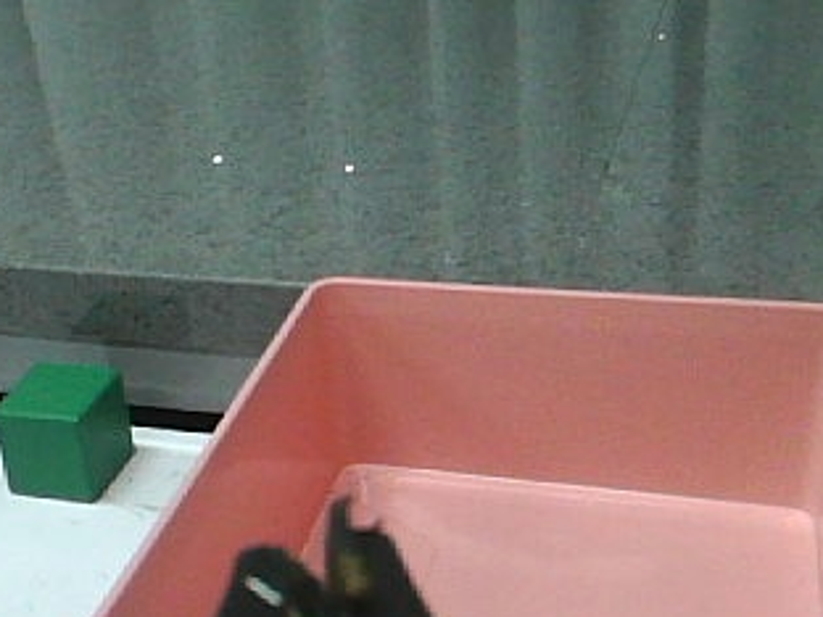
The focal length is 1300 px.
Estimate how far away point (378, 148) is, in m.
0.792
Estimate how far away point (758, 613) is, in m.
0.527
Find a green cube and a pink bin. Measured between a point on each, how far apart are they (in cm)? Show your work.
Green cube: pixel (67, 436), depth ≈ 62.5 cm
Pink bin: pixel (623, 486), depth ≈ 60.5 cm
Difference across the image ≈ 26.3 cm
Depth difference = 62.5 - 60.5 = 2.0 cm
Straight-line distance = √(difference across the image² + depth difference²) = √(26.3² + 2.0²) = 26.4 cm
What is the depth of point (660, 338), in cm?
56.6
